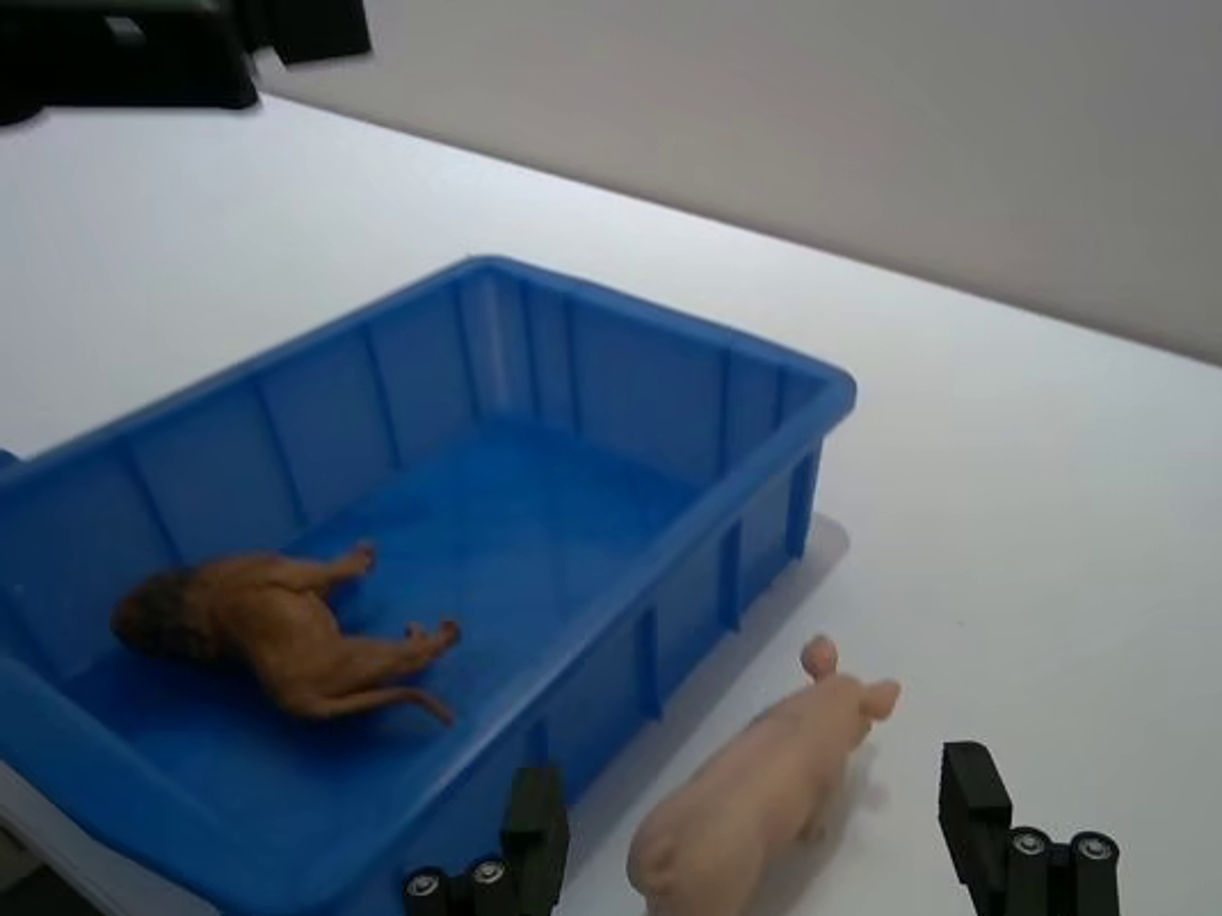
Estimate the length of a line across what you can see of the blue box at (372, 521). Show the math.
Actual size ~ 17.9 cm
Endpoints: (213, 378), (623, 746)
Apparent size = sqrt((623 - 213)**2 + (746 - 378)**2) = 551 px
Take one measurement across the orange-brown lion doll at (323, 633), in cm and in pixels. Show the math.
Actual size ~ 10.2 cm
Endpoints: (115, 633), (457, 633)
Apparent size = 457 - 115 = 342 px
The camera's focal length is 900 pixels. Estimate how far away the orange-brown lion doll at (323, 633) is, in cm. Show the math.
Distance from the camera = focal length * actual size / apparent size = 900 * 10.2 / 342 = 26.8 cm
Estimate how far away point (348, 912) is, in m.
0.17
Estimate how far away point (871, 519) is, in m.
0.37
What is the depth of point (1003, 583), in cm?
34.9
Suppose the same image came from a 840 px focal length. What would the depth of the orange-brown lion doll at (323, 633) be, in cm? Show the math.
Distance from the camera = focal length * actual size / apparent size = 840 * 10.2 / 342 = 25.1 cm
